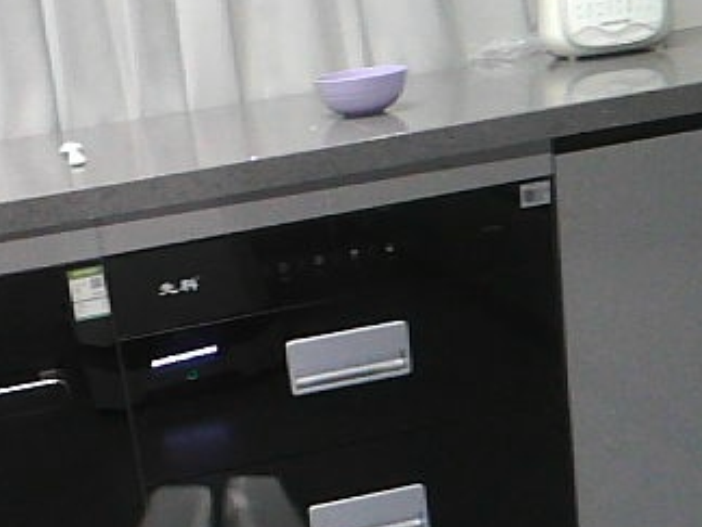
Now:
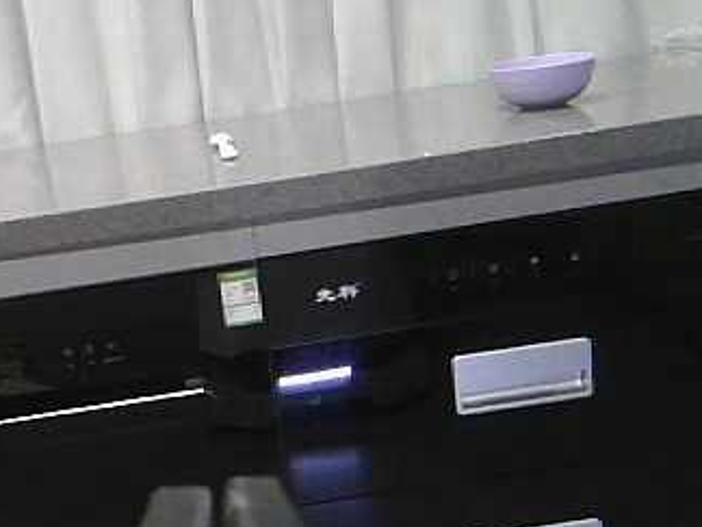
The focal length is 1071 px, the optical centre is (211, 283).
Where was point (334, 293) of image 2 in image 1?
[176, 287]
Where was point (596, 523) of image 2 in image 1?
[420, 488]
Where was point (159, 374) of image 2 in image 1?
[14, 366]
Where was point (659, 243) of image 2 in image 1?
[463, 234]
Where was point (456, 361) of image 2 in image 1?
[288, 345]
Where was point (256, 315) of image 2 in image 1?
[104, 309]
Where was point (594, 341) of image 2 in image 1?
[411, 324]
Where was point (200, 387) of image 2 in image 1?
[53, 377]
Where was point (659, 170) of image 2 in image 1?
[459, 168]
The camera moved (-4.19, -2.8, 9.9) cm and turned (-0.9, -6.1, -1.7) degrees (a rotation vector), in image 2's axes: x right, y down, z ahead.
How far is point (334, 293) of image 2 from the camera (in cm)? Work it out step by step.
Match in image 1: (176, 287)
Lens distortion: small
Without the rotation = (176, 287) rotated by (0.9, 6.1, 1.7) degrees = (290, 271)
Disparity in x = 290 - 334 = -44 px
Pixels from centre = 290 - 211 = 79 px
Depth = (focal length * move right - pixels from centre * move ahead) / disparity = (1071 * (-4.19) - 79 * 9.9) / (-44) = (-4487.49 - 782.1) / (-44) = -5269.59 / (-44) = 119.8 cm
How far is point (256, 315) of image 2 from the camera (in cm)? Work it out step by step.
Match in image 1: (104, 309)
Lens distortion: small
Without the rotation = (104, 309) rotated by (0.9, 6.1, 1.7) degrees = (218, 291)
Disparity in x = 218 - 256 = -38 px
Pixels from centre = 218 - 211 = 7 px
Depth = (focal length * move right - pixels from centre * move ahead) / disparity = (1071 * (-4.19) - 7 * 9.9) / (-38) = (-4487.49 - 69.3) / (-38) = -4556.79 / (-38) = 119.9 cm
